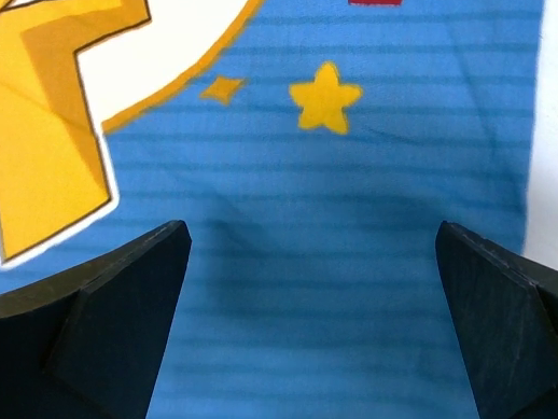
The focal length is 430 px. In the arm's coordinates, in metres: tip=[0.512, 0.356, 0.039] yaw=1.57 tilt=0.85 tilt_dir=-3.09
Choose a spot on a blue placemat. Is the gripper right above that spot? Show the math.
Blue placemat: pixel (335, 236)
Going straight down, the gripper lands at: (314, 220)
Gap right in the image ≈ 0.008 m
Gap up in the image ≈ -0.006 m
Image right, in the arm's axes = (cos(yaw), sin(yaw)) = (cos(1.57), sin(1.57)) = (0.001, 1.000)
Image up, in the arm's axes = (-sin(yaw), cos(yaw)) = (-1.000, 0.001)
Move = gap right × image right + gap up × image up = 0.008 × (0.001, 1.000) + (-0.006) × (-1.000, 0.001) = (0.006, 0.008) m
Target = tip + move = (0.512, 0.356) + (0.006, 0.008) = (0.518, 0.364) m
Length of the move = √(0.006² + 0.008²) = 0.010 m
Lined up (within 0.02 m)? 0.010 < 0.02, so yes
